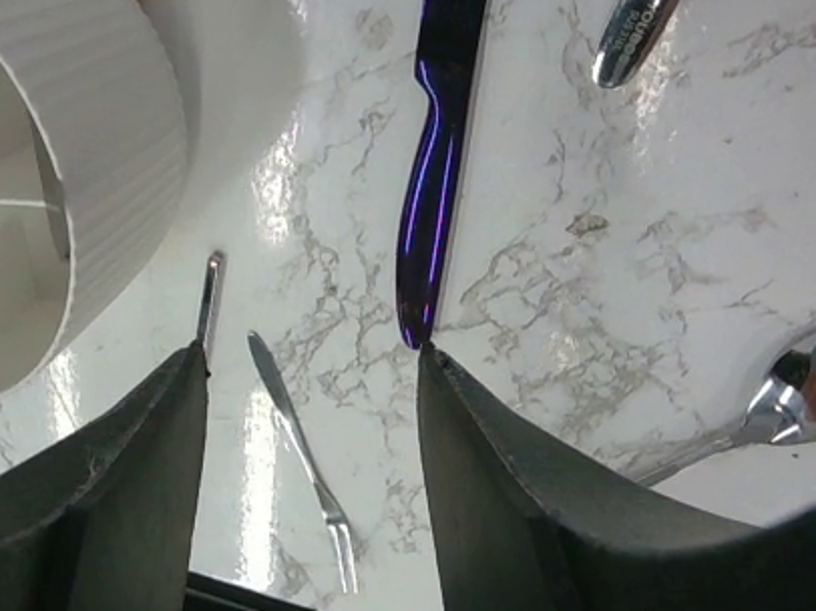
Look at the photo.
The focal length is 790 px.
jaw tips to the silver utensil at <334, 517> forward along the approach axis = 5.9 centimetres.
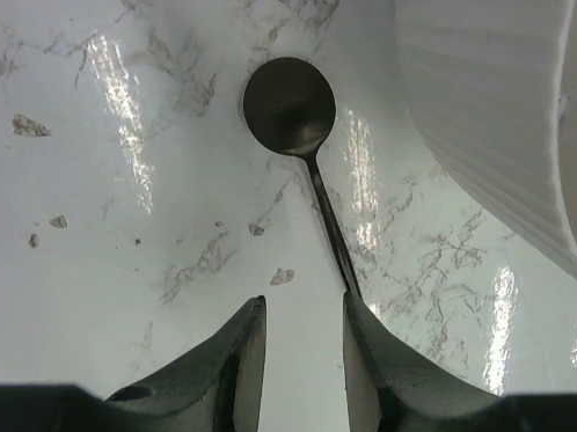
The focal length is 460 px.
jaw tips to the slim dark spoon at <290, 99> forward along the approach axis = 5.5 centimetres.
